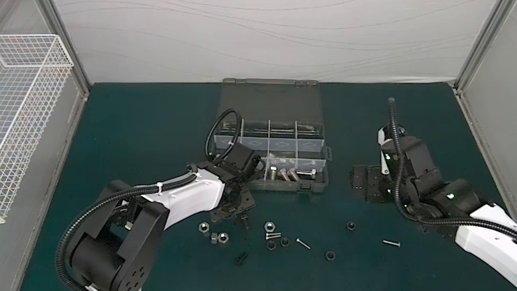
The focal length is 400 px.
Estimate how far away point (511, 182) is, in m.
1.065
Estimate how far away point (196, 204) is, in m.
0.621
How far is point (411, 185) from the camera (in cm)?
60.5
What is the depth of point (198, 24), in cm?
111.1
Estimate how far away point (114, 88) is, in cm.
125.0
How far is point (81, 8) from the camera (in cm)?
106.1
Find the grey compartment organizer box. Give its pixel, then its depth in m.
(285, 120), 1.099 m
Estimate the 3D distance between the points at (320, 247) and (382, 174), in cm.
27.8
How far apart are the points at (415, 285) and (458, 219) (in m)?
0.413
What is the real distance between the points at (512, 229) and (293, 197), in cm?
55.8
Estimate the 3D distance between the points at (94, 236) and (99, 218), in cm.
2.3
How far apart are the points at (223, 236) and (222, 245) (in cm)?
1.9
